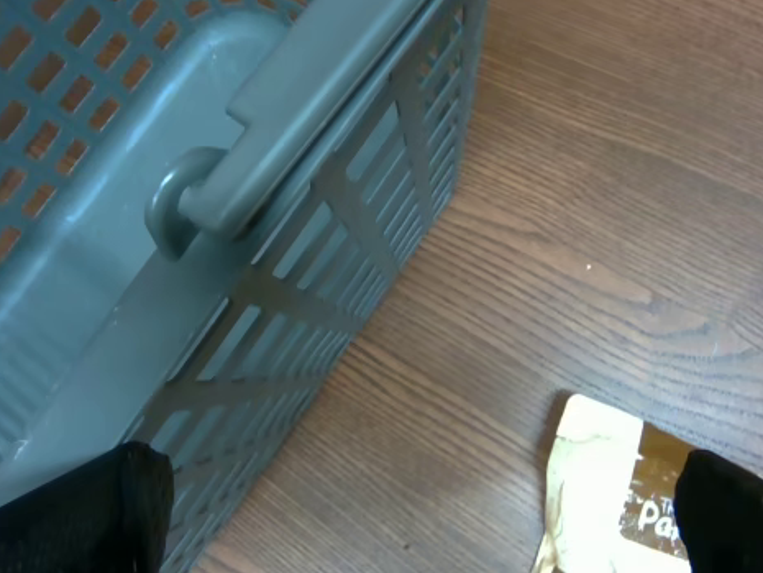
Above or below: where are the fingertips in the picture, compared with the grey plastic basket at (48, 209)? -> The fingertips appear below the grey plastic basket at (48, 209) in the picture.
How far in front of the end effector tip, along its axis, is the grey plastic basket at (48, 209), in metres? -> The grey plastic basket at (48, 209) is 0.284 metres ahead.
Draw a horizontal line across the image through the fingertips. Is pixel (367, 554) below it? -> Yes.
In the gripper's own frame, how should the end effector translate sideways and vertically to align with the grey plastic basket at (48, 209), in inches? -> The sideways and vertical offset from the gripper's axis to the grey plastic basket at (48, 209) is 10.2 inches to the left and 1.7 inches down.
